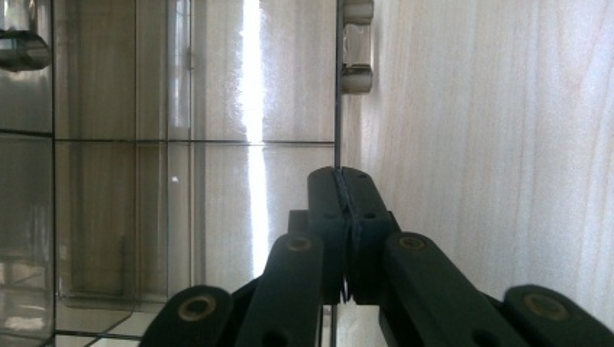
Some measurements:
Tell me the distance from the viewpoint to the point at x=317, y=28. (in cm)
Roughly 13.2 cm.
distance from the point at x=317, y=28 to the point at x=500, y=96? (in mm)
Roughly 79 mm.
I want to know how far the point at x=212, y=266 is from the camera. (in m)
Roughly 0.143 m.
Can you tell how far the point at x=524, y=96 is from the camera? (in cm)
Roughly 12.3 cm.
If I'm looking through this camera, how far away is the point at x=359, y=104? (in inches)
Roughly 5.2 in.
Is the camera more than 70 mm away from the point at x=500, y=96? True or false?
True.
